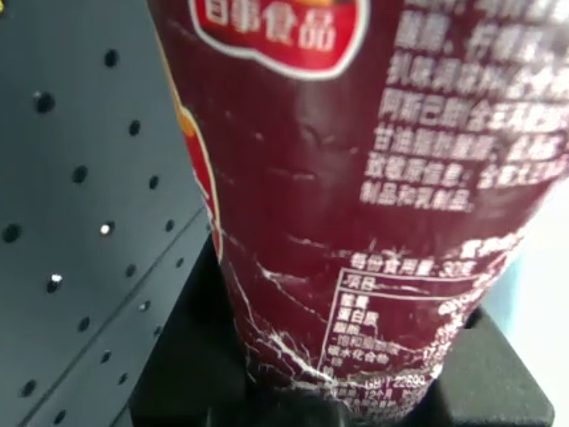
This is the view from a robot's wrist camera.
Question: Distance of point (90,76) from the lens? Report lengths in cm. Round it.
Answer: 12 cm.

Question: Can you estimate how far point (90,190) is from point (104,365)? Report lengths in cm. Round it.
Answer: 8 cm.

Question: For my depth test, please say which of point (556,366) and point (86,226) is the farther object.
Answer: Point (556,366).

Question: How far into the scene is point (90,190), counting from the camera? Report lengths in cm. Round it.
Answer: 13 cm.

Question: Of point (104,365) and point (60,155), which sits deeper in the scene?
Answer: Point (104,365).

Question: Looking at this photo, what's the depth of point (3,346)? Report lengths in cm. Round it.
Answer: 12 cm.

Question: how far between point (60,155) and point (556,366)
Report lengths in cm. Round it.
Answer: 24 cm.

